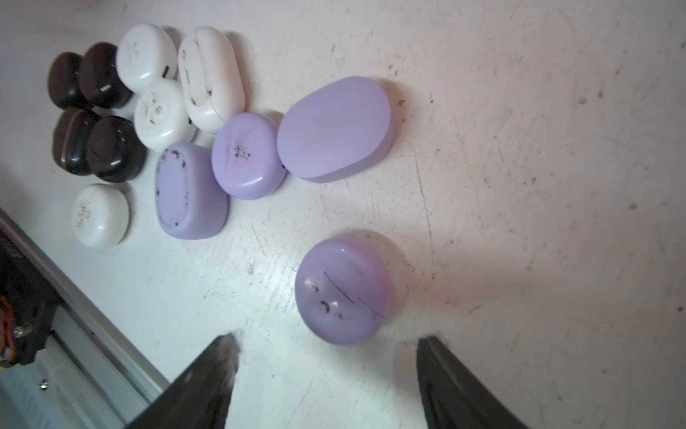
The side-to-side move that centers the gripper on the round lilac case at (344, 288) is 5 mm right.
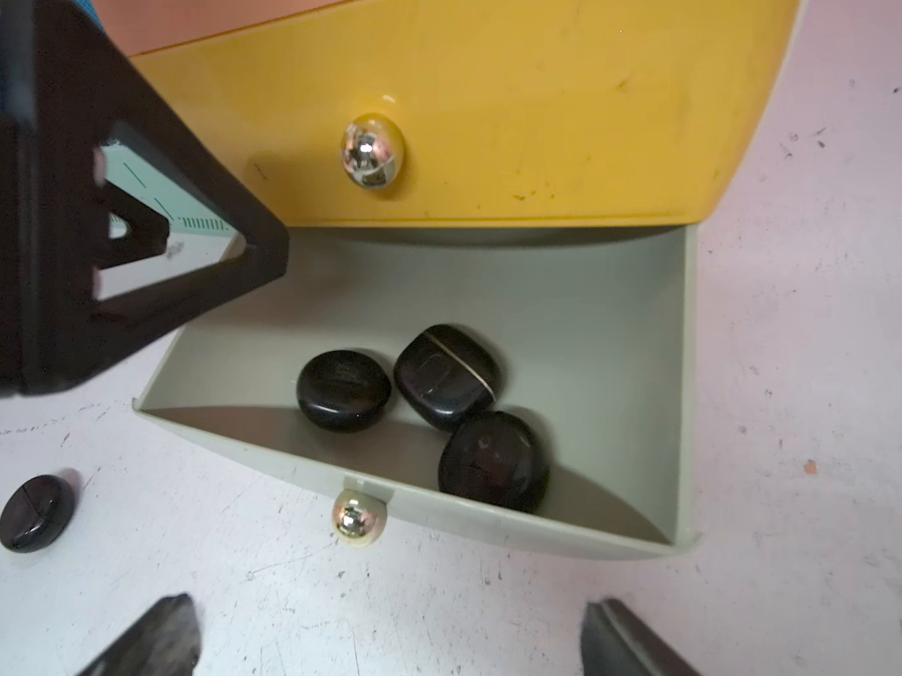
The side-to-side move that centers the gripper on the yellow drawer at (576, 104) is 52 mm right.
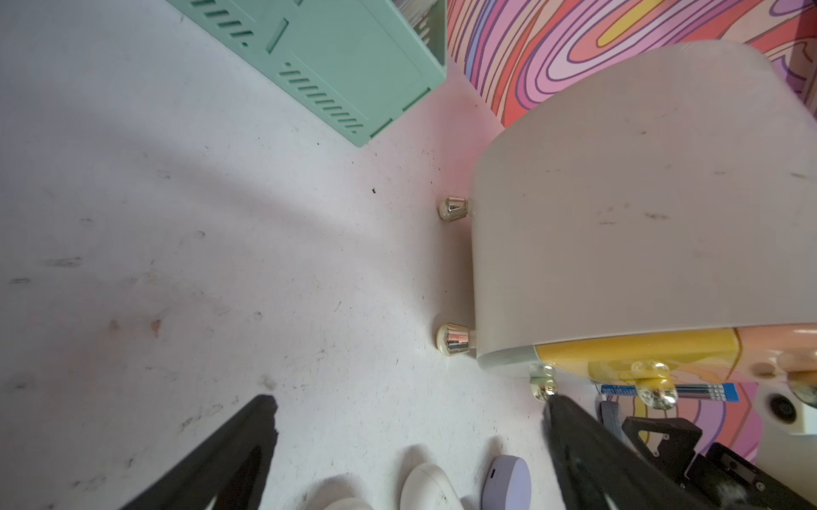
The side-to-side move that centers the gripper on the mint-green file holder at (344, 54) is 38 mm left.
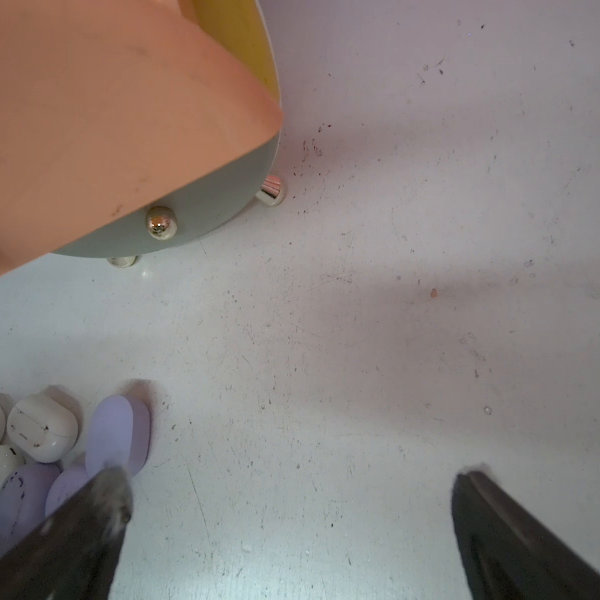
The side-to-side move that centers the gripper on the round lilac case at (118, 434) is 135 mm left.
